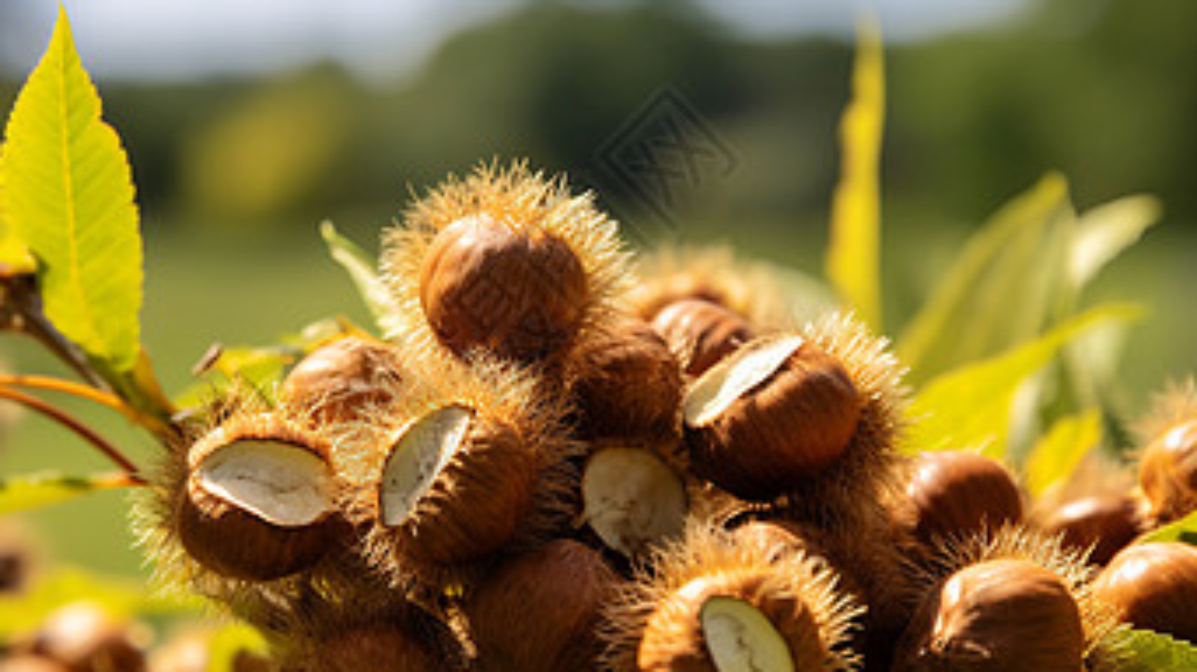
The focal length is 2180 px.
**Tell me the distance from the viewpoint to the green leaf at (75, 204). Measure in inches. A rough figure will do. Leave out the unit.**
15

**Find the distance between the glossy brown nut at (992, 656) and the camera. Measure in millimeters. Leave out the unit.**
320

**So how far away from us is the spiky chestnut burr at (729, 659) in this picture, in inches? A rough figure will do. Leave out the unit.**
12

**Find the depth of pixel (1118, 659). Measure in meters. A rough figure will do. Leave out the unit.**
0.34

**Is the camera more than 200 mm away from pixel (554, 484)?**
Yes

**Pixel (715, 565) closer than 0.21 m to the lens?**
No

